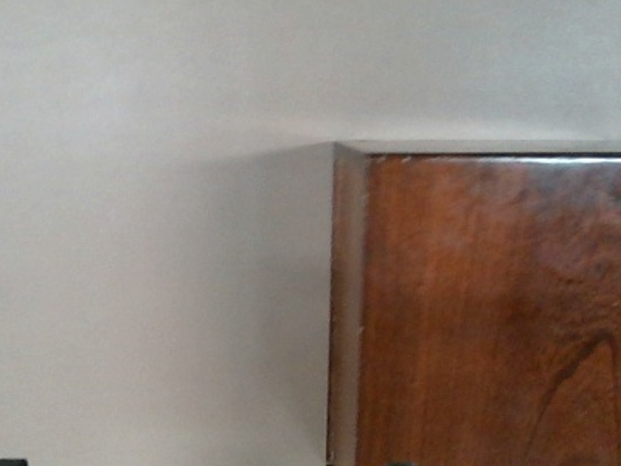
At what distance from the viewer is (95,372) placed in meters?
0.614

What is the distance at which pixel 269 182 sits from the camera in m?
0.591

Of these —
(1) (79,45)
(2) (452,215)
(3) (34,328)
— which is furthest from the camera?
(3) (34,328)

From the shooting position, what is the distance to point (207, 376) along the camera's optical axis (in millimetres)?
622

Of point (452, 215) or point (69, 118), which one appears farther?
point (69, 118)

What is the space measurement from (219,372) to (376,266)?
29.6 cm

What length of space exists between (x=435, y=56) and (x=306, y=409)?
1.224 feet

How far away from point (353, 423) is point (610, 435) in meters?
0.171

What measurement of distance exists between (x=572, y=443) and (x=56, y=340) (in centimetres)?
48.2

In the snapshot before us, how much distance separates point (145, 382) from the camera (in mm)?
619

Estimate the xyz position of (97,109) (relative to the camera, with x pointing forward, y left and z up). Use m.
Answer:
(0.570, 0.207, 0.119)

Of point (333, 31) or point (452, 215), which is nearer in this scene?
point (452, 215)

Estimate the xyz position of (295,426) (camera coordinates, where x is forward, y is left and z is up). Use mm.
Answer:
(636, 16, -207)

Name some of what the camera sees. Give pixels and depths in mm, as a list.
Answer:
- box [534,368]: 408 mm

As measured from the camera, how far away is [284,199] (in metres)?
0.595

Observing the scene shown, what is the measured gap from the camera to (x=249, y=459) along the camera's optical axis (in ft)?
2.101

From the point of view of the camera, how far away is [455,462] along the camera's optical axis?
418 mm

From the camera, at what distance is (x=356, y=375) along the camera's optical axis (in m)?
0.412
